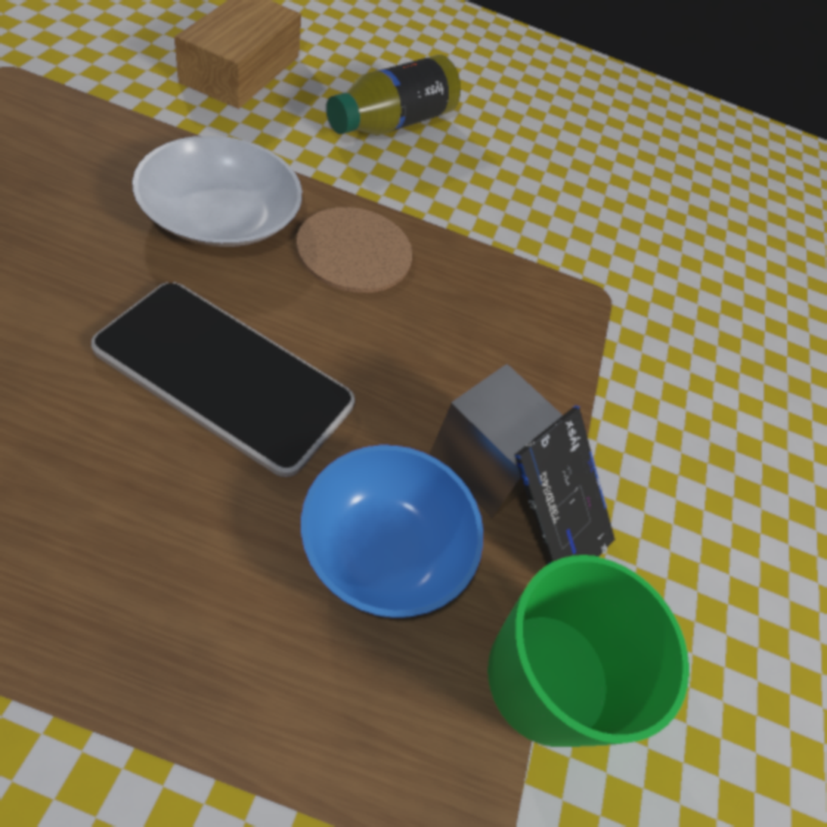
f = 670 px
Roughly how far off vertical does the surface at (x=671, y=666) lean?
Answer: around 5°
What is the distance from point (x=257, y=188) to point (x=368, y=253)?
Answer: around 0.101 metres
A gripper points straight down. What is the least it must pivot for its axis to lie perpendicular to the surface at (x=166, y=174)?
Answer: around 42°
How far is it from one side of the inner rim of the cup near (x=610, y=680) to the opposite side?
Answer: around 0.075 metres
